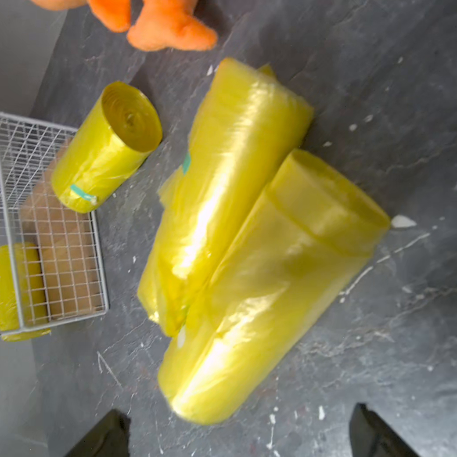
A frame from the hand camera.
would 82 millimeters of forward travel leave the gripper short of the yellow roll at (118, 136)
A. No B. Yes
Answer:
B
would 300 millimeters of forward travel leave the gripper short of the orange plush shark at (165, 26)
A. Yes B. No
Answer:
B
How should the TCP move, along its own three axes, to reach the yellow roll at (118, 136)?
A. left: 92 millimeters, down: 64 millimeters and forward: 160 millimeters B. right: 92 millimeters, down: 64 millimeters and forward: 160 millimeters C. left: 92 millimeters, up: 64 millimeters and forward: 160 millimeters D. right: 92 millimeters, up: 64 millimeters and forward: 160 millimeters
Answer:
C
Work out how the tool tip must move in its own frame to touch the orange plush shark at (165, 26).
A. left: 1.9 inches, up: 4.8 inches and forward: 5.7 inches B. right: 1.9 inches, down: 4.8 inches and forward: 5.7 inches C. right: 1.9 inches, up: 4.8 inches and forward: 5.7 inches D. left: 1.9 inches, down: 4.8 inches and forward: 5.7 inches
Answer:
A
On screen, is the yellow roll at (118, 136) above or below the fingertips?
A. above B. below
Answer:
A
